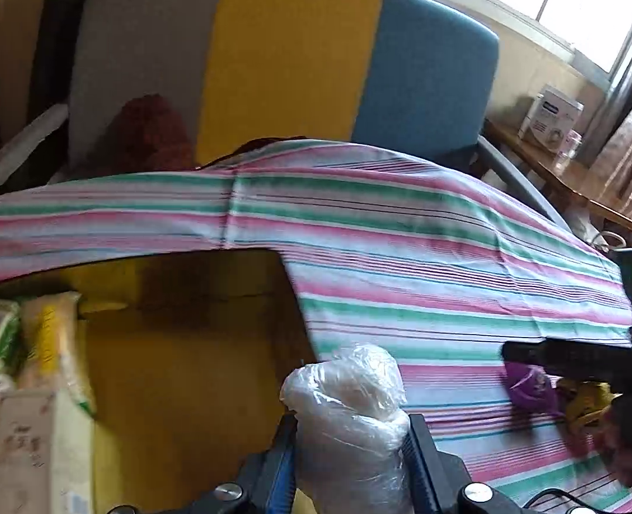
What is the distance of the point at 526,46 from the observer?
1038mm

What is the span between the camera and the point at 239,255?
10.83 inches

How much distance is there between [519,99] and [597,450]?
135.6 centimetres

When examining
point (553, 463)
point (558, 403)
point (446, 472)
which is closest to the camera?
point (446, 472)

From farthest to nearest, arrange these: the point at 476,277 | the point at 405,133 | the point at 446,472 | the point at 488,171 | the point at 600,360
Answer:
the point at 488,171 → the point at 405,133 → the point at 476,277 → the point at 600,360 → the point at 446,472

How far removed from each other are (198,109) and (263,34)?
0.775ft

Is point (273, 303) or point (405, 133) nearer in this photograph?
point (273, 303)

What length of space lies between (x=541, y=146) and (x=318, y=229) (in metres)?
1.081

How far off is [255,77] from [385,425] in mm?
869

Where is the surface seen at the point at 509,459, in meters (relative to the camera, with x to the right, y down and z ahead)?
(0.159, 0.161, 0.230)

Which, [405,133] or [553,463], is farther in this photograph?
[405,133]

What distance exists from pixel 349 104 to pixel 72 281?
2.566ft

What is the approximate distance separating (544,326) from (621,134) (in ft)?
4.774

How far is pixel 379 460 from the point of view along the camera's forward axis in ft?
0.287

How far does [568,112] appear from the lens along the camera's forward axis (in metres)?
0.953

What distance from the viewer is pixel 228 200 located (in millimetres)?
409

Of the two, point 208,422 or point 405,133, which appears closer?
point 208,422

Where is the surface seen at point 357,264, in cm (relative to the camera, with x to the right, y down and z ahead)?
(4.2, 0.8, 37.4)

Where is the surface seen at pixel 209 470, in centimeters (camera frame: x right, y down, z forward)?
(-7.1, 13.0, 19.2)

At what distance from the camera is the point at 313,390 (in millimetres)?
100

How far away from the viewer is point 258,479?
0.073 m

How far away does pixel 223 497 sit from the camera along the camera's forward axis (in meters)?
0.065

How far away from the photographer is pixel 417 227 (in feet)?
1.437
